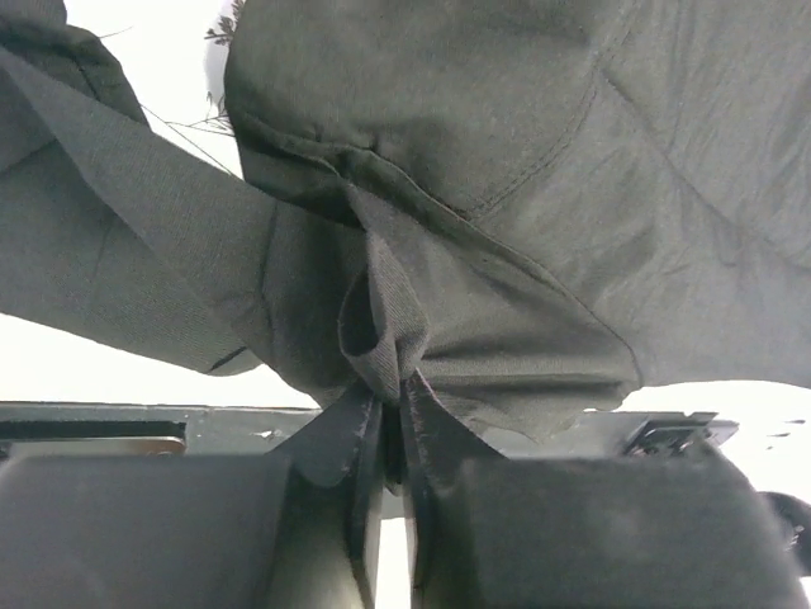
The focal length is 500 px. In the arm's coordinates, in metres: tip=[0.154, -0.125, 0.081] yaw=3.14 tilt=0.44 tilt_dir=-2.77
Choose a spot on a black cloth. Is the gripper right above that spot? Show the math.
Black cloth: at (536, 203)
Spot straight below the gripper: (327, 258)
Gap right in the picture ≈ 0.094 m
Gap up in the picture ≈ 0.004 m
Picture right, in the arm's axes = (cos(yaw), sin(yaw)) = (cos(3.14), sin(3.14)) = (-1.000, 0.002)
Picture up, in the arm's axes = (-sin(yaw), cos(yaw)) = (-0.002, -1.000)
Move = gap right × picture right + gap up × picture up = 0.094 × (-1.000, 0.002) + 0.004 × (-0.002, -1.000) = (-0.094, -0.004) m
Target = tip + move = (0.154, -0.125) + (-0.094, -0.004) = (0.060, -0.129) m
Length of the move = √((-0.094)² + (-0.004)²) = 0.094 m
Lined up (within 0.02 m)? 0.094 ≥ 0.02, so no
